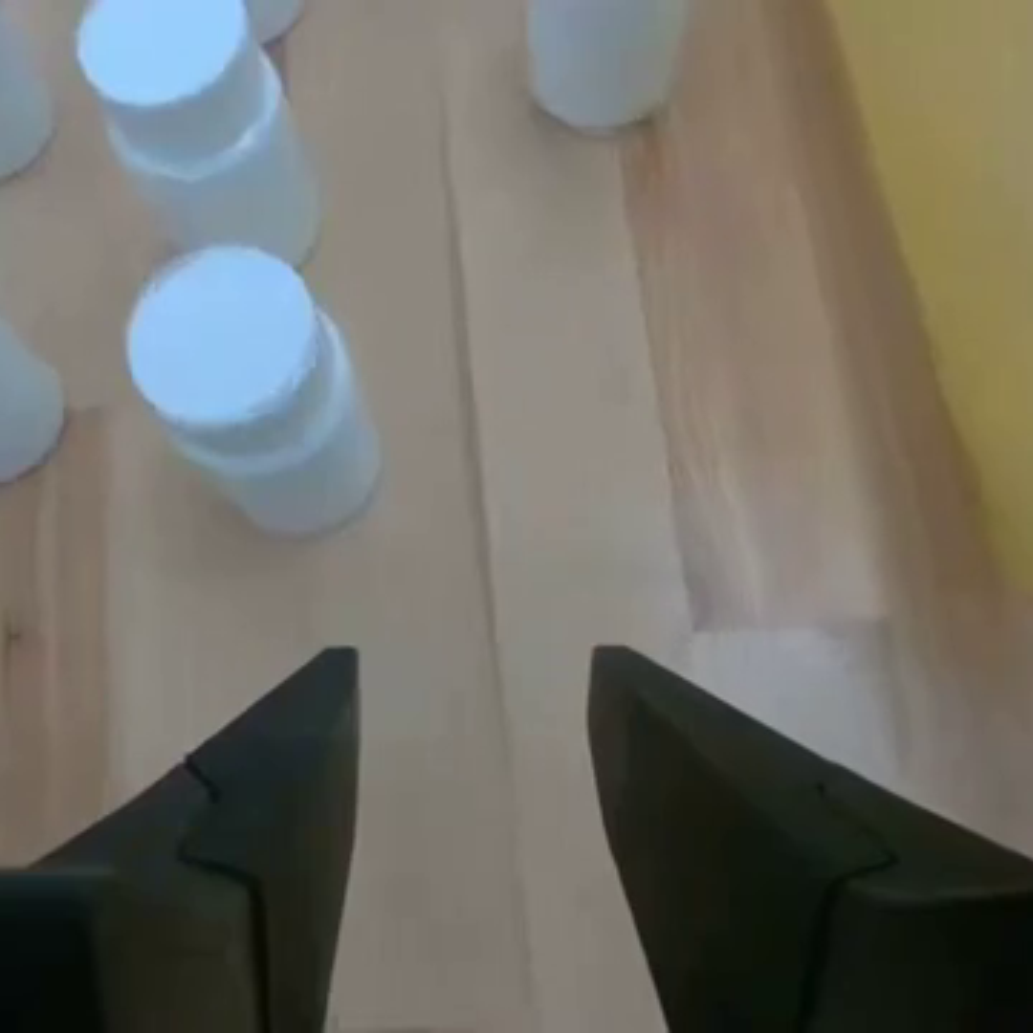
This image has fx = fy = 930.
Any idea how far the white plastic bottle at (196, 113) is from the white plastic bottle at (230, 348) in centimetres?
About 5.6 cm
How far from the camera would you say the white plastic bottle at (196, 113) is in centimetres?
About 18.6 cm
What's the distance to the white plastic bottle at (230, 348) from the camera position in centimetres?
About 16.5 cm
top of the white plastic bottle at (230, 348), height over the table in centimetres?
About 7.0 cm
